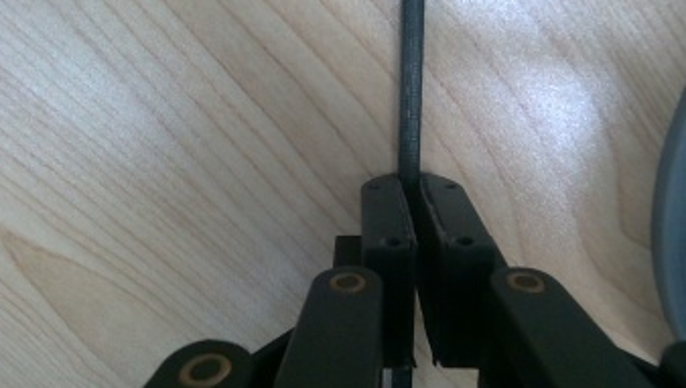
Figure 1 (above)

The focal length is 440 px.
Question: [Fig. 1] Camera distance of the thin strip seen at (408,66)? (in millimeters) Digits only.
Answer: 97

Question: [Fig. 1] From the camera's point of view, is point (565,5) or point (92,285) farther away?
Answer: point (92,285)

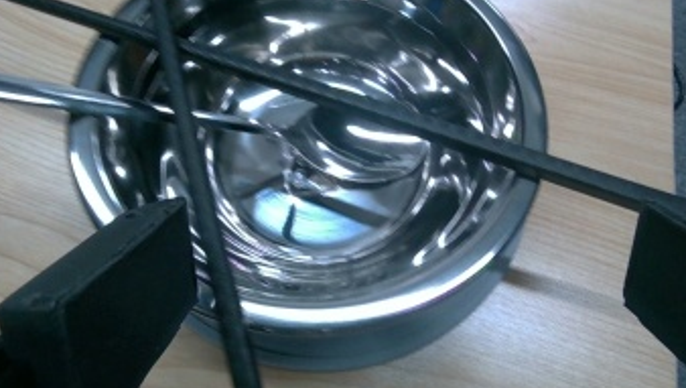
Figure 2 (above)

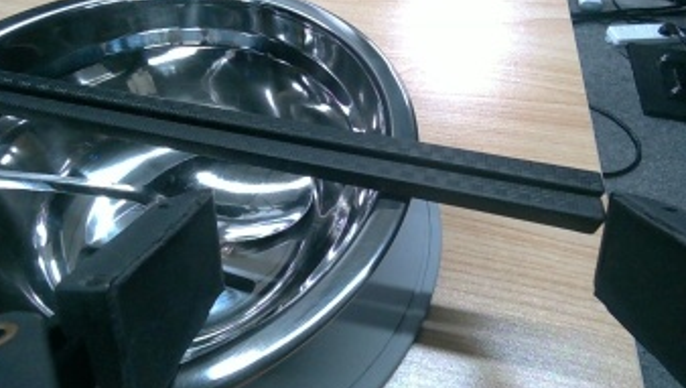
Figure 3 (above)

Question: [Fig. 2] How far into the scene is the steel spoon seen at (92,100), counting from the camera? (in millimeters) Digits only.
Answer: 122

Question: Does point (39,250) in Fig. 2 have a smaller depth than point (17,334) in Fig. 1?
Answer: no

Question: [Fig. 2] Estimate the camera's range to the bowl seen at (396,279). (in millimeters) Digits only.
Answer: 110

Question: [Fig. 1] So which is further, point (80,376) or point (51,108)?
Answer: point (80,376)

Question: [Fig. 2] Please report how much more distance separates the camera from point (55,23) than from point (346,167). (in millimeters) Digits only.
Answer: 40

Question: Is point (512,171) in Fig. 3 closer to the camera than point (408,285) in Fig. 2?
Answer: yes

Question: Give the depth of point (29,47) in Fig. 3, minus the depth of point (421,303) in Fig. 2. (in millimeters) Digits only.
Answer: 31

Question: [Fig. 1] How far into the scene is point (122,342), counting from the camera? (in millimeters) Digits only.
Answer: 127

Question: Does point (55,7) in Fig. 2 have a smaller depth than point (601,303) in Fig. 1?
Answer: no

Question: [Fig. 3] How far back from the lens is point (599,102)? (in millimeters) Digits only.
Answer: 1108

